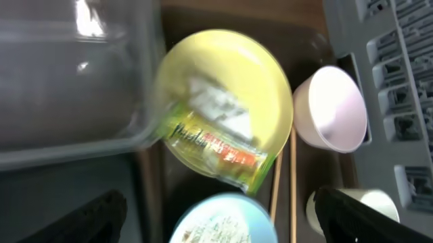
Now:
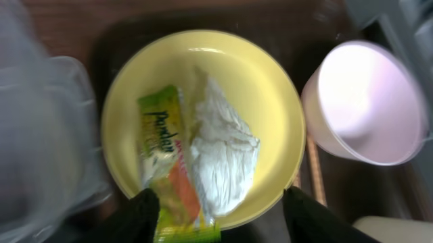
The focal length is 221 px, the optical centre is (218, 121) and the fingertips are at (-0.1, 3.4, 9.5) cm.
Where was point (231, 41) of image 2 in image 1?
[255, 47]
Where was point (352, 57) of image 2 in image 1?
[330, 78]
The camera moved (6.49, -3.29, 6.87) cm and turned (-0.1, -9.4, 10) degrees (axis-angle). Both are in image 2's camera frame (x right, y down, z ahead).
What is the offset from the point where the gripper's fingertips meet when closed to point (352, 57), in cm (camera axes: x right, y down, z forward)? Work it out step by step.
Same point in image 1: (330, 78)
Lens distortion: small
Corrected for the turn = (330, 78) rotated by (0.1, 9.4, -10) degrees = (369, 49)
Disparity in x = 369 - 352 = 17 px
Pixels from centre = 369 - 218 = 151 px
Depth = (focal length * move right - pixels from centre * move ahead) / disparity = (221 * 6.49 - 151 * 6.87) / 17 = (1434.29 - 1037.37) / 17 = 396.92 / 17 = 23.3 cm
Right of the camera ≈ 14.4 cm
Down from the camera ≈ -6.9 cm
From the fingertips = (right, down, depth) - fingertips = (14.4, -6.9, 23.3) - (-0.1, 3.4, 9.5) = (14.5, -10.3, 13.8) cm
Between the fingers? no
